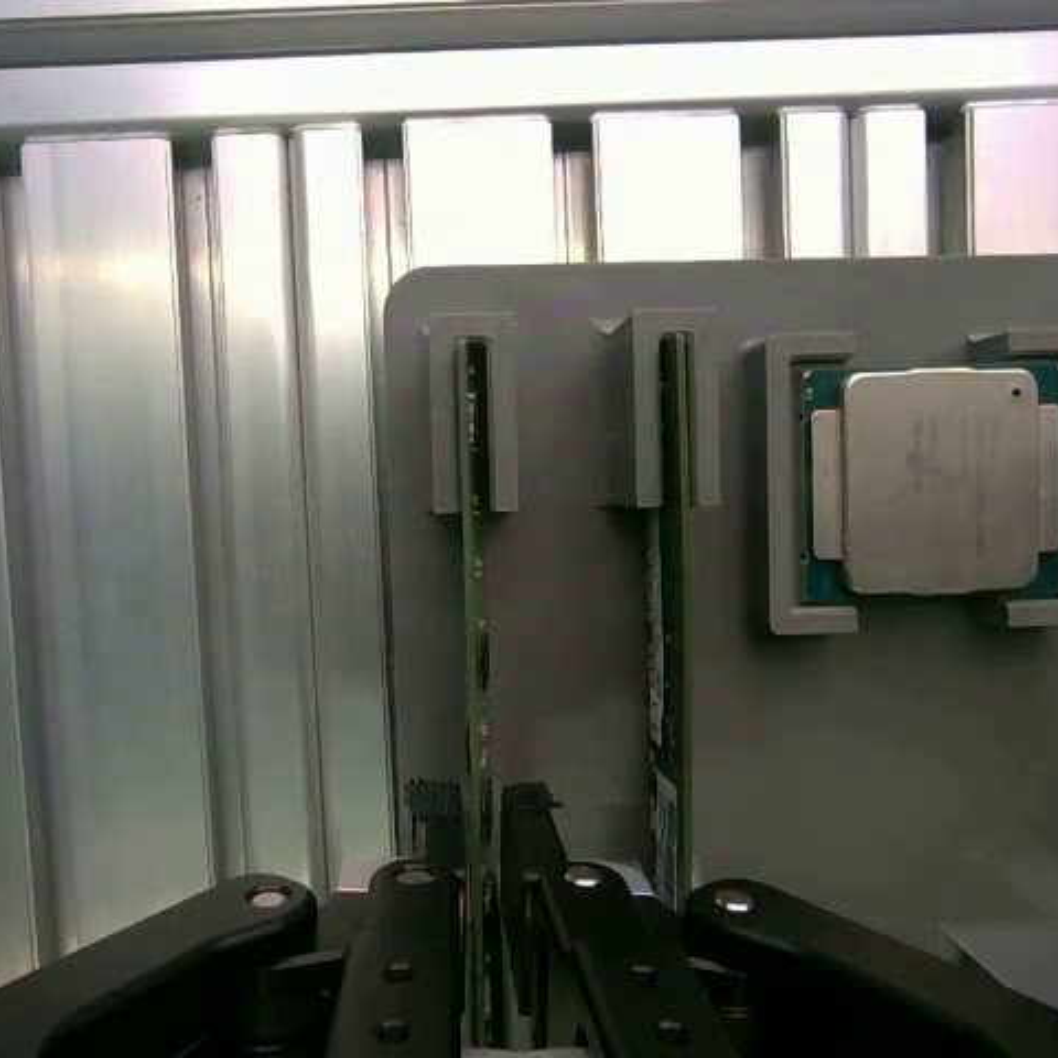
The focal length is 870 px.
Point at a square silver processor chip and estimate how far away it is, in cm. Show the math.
Pixel: (940, 441)
Opposite edges: (941, 369), (941, 594)
Size in pixels = 594 - 369 = 225 px
Actual size: about 4.3 cm
Depth = focal length * actual size / size in pixels = 870 * 4.3 / 225 = 16.6 cm
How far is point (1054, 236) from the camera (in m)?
0.184
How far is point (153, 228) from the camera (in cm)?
18.1
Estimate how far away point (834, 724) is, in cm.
18.0
